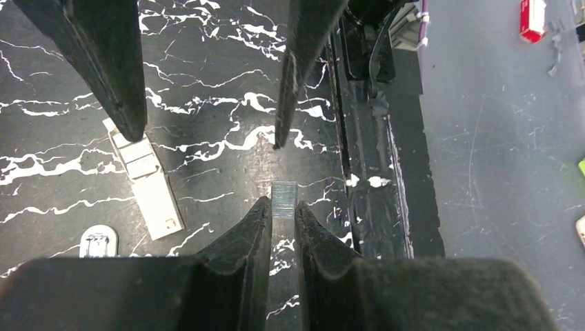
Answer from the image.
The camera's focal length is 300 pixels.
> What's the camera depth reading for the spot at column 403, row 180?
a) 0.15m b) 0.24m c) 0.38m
c
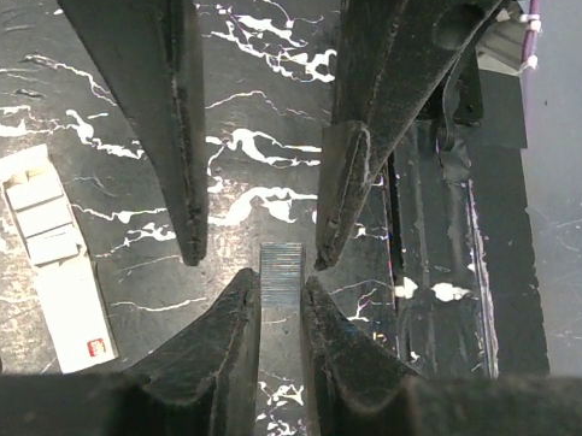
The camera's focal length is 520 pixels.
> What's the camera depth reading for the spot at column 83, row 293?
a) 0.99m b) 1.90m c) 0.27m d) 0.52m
c
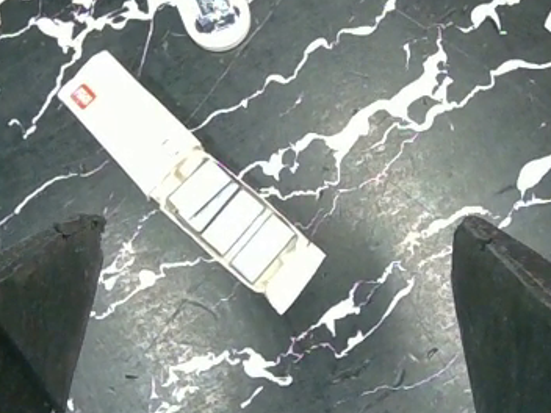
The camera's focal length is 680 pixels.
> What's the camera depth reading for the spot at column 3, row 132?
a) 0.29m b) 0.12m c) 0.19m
a
